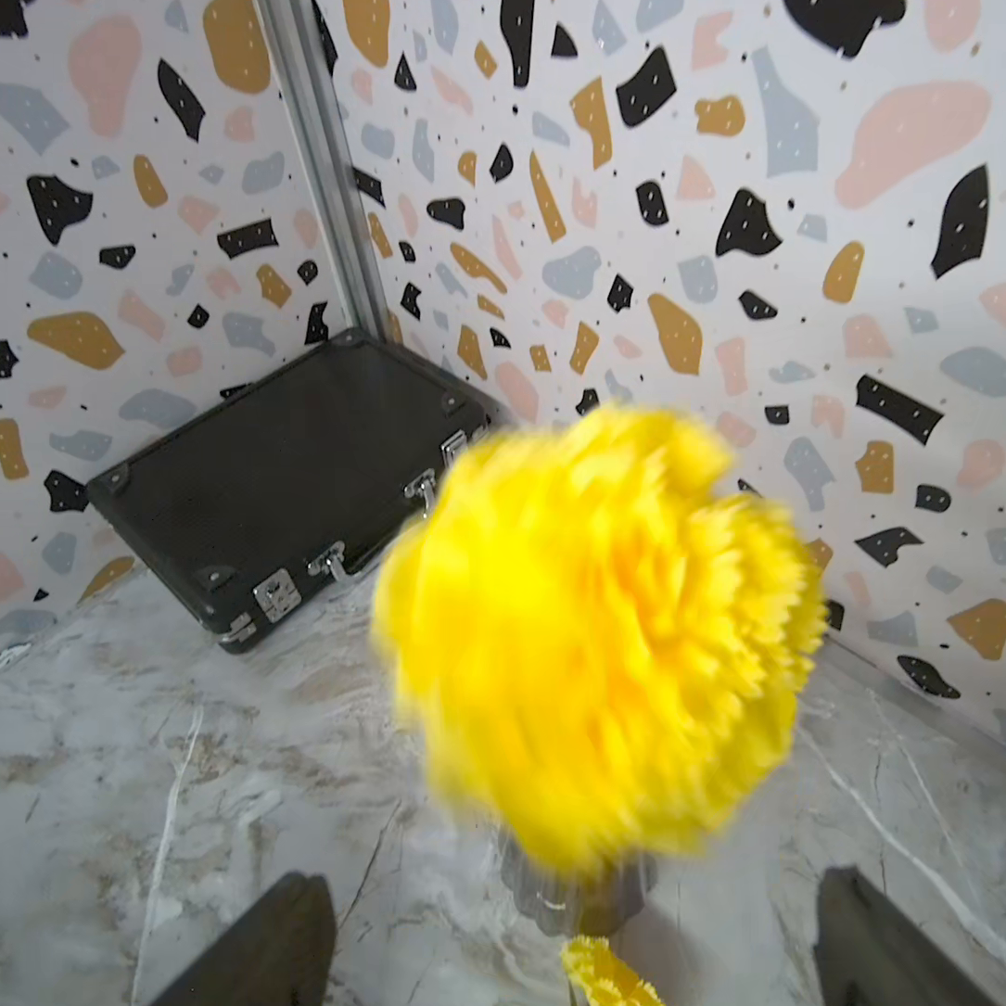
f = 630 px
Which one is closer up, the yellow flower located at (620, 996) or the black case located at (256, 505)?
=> the yellow flower
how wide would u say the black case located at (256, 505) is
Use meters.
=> 0.296m
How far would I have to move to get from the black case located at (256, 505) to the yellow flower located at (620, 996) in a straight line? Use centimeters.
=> 42.9cm
